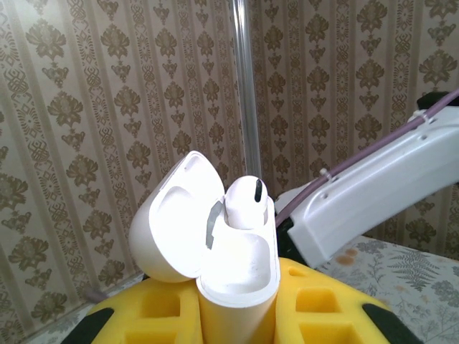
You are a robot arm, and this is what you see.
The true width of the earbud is 1.5 cm.
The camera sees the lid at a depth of 7.0 cm.
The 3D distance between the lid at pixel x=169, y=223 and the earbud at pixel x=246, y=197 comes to 3.2 cm.
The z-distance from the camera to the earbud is 9.4 cm.
